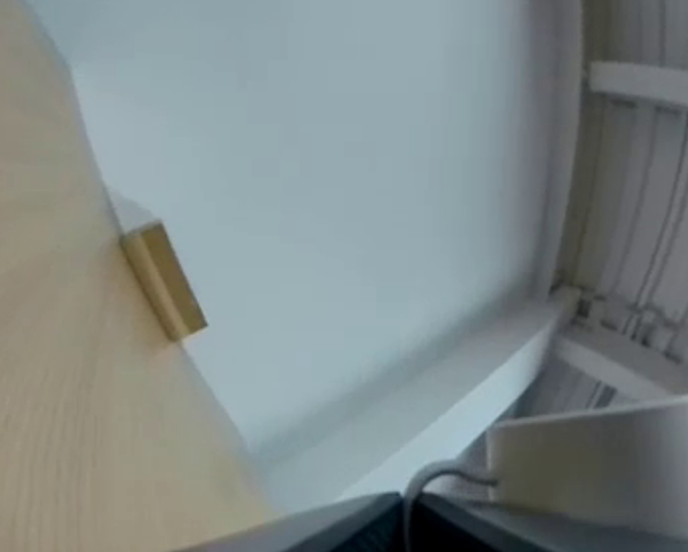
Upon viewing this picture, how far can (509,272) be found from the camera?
1.473 m

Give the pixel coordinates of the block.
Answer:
(163,283)

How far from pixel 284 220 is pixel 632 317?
206.0 centimetres

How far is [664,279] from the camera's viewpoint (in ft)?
3.922

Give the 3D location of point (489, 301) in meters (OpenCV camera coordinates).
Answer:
(0.744, 0.109, 1.448)

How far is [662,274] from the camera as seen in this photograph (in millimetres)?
1205

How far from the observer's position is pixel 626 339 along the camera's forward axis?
143.9 centimetres

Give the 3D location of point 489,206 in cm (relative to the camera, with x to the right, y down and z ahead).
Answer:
(60.5, -31.6, 121.9)

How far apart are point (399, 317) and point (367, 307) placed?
170 mm

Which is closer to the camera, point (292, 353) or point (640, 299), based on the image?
point (292, 353)

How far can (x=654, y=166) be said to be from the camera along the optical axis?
1134 millimetres

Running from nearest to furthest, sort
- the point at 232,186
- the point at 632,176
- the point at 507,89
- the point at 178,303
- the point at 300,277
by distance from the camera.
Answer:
1. the point at 178,303
2. the point at 232,186
3. the point at 300,277
4. the point at 507,89
5. the point at 632,176

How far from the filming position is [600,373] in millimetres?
1395

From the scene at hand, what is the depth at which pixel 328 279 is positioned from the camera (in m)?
0.919

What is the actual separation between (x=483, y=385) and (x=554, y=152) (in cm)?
123.7

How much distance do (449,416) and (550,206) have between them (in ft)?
4.053

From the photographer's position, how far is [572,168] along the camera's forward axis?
128.1cm

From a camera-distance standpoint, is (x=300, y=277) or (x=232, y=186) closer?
(x=232, y=186)
